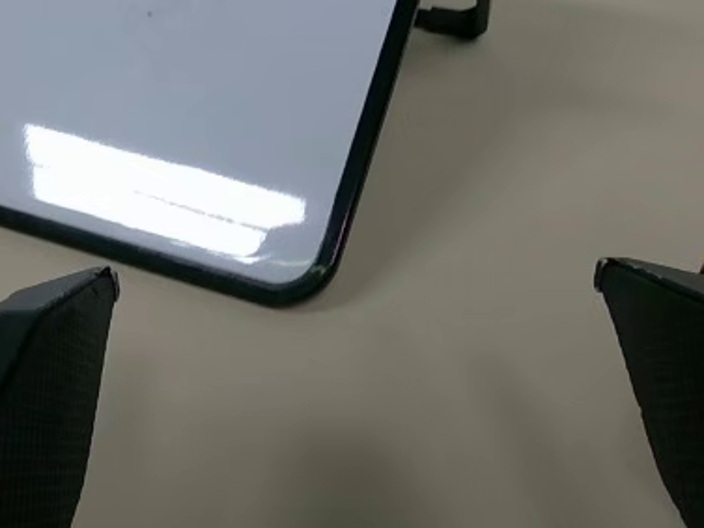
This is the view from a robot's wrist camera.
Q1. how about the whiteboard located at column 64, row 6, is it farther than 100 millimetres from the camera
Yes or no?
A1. Yes

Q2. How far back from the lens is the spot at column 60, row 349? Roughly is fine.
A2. About 79 millimetres

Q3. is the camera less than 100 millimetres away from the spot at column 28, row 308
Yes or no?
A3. Yes

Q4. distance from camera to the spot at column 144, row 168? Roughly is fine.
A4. About 189 millimetres

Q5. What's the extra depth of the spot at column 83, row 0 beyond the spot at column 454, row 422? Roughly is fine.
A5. About 31 millimetres

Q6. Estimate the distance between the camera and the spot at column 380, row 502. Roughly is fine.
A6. About 154 millimetres

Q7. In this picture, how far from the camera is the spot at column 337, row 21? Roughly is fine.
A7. About 188 millimetres

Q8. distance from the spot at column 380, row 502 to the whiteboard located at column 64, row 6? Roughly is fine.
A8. About 158 millimetres

